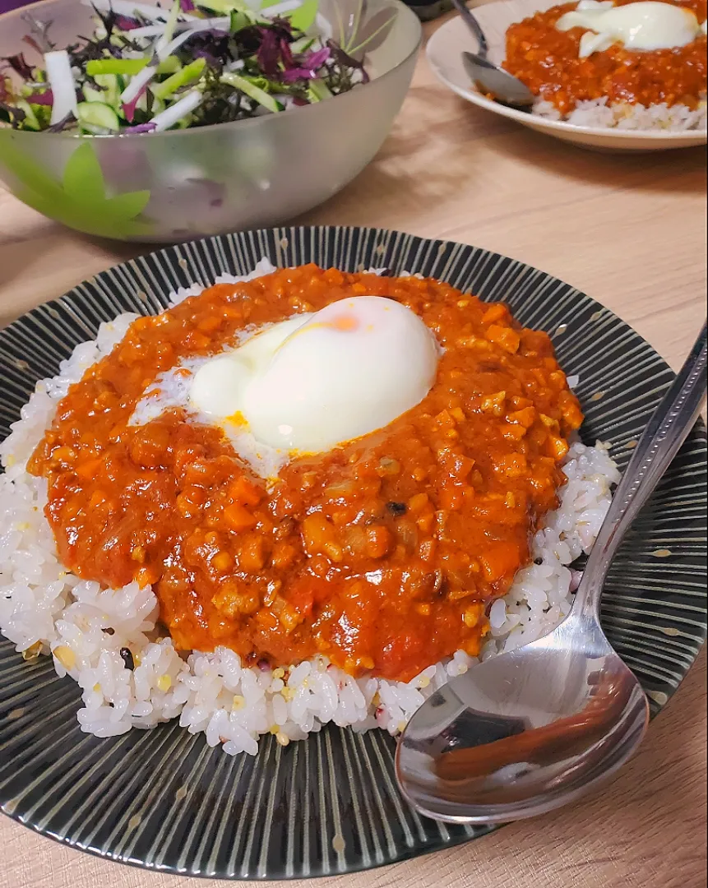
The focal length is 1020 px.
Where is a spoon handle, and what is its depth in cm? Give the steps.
Location: (645, 474)
Endpoints: (576, 614), (704, 324)
Apparent size = √((704 − 576)² + (614 − 324)²) = 317 px
Physical size ≈ 9.0 cm
Depth = focal length × physical size ÷ apparent size = 1020 × 9.0 ÷ 317 = 29.0 cm
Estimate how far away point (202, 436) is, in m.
0.299
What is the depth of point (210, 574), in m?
0.276
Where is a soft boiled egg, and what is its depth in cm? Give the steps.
Location: (322, 376)
Endpoints: (192, 408), (436, 345)
Apparent size = √((436 − 192)² + (408 − 345)²) = 252 px
Physical size ≈ 7.4 cm
Depth = focal length × physical size ÷ apparent size = 1020 × 7.4 ÷ 252 = 30.0 cm
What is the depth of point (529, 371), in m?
0.318
